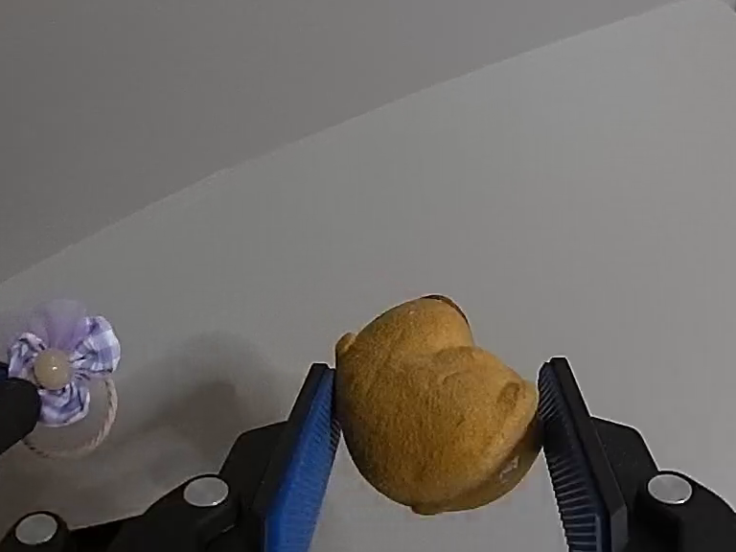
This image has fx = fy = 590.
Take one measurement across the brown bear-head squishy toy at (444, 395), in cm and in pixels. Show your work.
Physical size ≈ 3.4 cm
Opposite edges: (362, 477), (489, 351)
Apparent size = √((489 - 362)² + (477 - 351)²) = 179 px
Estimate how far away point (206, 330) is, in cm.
22.8
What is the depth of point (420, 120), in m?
0.285
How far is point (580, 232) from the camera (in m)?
0.243
